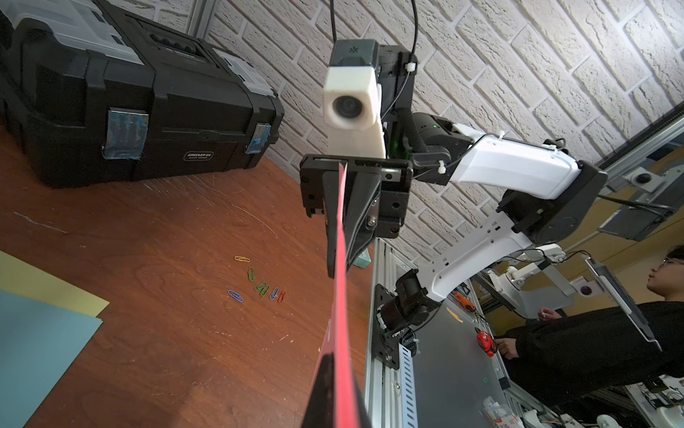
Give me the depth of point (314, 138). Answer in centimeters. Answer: ~71.2 centimetres
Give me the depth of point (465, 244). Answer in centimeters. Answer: ~45.6 centimetres
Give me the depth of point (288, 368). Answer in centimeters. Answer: ~36.7 centimetres
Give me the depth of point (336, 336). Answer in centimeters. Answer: ~8.2 centimetres
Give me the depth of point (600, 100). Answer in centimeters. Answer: ~57.3 centimetres
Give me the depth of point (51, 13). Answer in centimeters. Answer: ~27.3 centimetres
